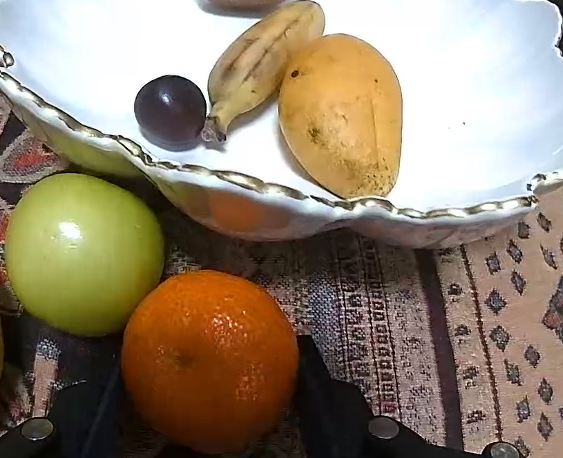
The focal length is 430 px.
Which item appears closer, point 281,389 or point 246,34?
point 281,389

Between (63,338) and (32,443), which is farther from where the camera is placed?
(63,338)

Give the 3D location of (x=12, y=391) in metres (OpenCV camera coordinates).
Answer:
(-0.082, 0.052, 0.107)

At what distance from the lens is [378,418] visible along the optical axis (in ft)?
0.271

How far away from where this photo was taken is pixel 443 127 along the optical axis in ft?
0.629

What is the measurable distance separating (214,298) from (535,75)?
187mm

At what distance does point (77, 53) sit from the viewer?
17.0 centimetres

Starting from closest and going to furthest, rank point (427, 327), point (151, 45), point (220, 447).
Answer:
point (220, 447) < point (427, 327) < point (151, 45)

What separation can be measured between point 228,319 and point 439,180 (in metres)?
0.110

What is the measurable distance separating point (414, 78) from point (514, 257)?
0.345ft

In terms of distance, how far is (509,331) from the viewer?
150mm

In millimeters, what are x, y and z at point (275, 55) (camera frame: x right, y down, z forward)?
(0, -70, 164)

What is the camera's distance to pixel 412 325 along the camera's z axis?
0.478 ft

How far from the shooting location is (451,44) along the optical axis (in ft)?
0.719

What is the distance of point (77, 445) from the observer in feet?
0.226

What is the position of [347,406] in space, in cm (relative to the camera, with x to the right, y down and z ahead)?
(1.6, 3.9, 8.9)

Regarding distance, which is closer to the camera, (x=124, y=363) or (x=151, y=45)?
(x=124, y=363)

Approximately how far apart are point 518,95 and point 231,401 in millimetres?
186

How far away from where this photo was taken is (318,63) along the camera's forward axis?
0.151 metres

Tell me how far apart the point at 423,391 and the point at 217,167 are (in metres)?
0.111

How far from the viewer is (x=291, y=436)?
11.9cm

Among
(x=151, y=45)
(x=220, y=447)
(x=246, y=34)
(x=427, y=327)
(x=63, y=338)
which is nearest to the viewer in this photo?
(x=220, y=447)
